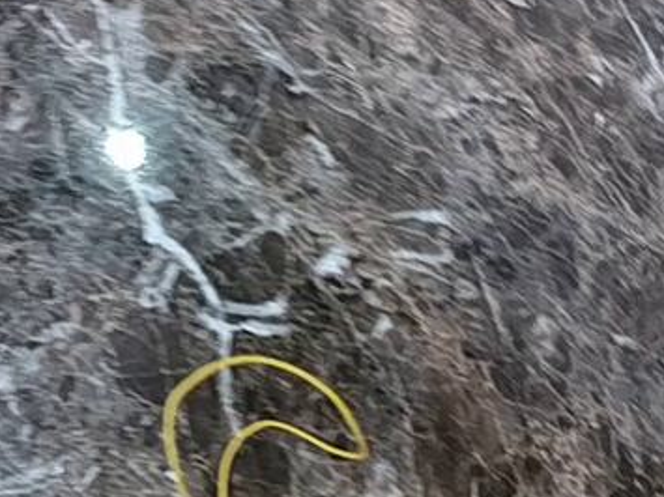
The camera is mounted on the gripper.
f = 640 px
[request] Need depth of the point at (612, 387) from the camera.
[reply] I'd estimate 24 cm.
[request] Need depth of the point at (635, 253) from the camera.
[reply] I'd estimate 26 cm.
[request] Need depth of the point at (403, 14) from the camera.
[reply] I'd estimate 28 cm.
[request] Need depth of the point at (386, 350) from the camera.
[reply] I'd estimate 24 cm.
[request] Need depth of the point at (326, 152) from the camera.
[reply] I'd estimate 26 cm.
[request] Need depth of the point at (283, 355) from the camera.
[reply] I'd estimate 23 cm.
